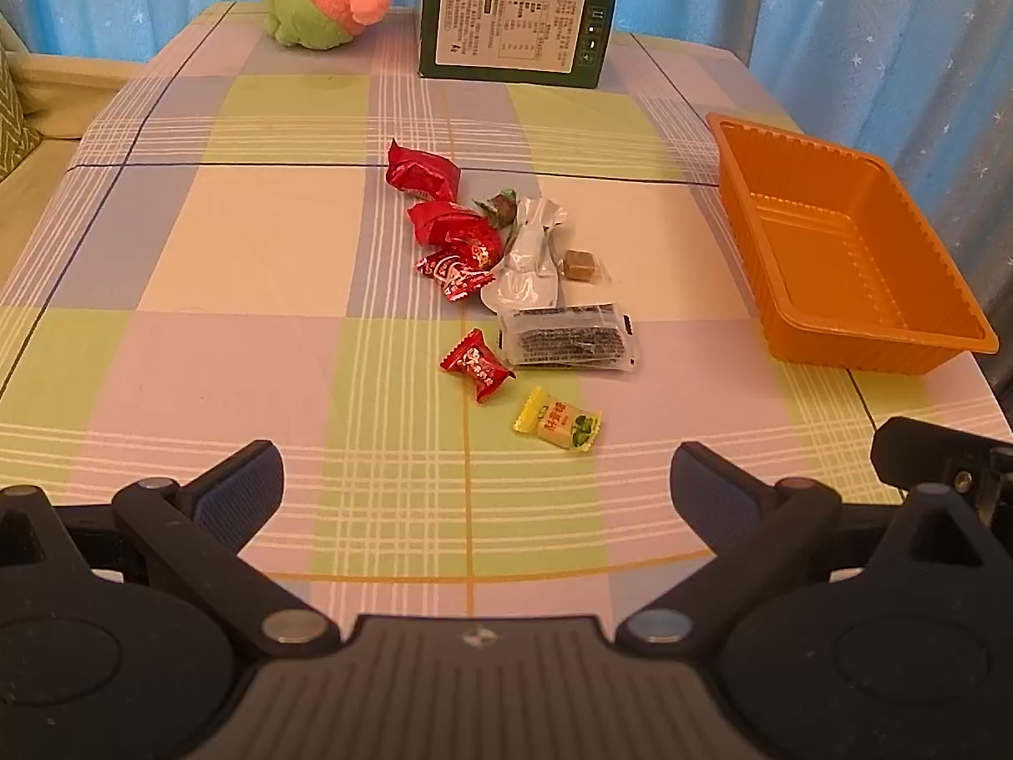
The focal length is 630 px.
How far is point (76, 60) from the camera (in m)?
1.014
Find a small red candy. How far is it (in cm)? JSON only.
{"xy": [478, 363], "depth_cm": 35.8}
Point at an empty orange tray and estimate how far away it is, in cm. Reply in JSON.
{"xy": [853, 261], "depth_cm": 51.0}
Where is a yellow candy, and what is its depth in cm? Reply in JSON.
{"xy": [557, 420], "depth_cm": 34.4}
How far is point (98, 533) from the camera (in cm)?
8.1
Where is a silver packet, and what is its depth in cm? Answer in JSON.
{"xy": [533, 257], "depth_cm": 42.7}
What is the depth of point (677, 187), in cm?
55.1
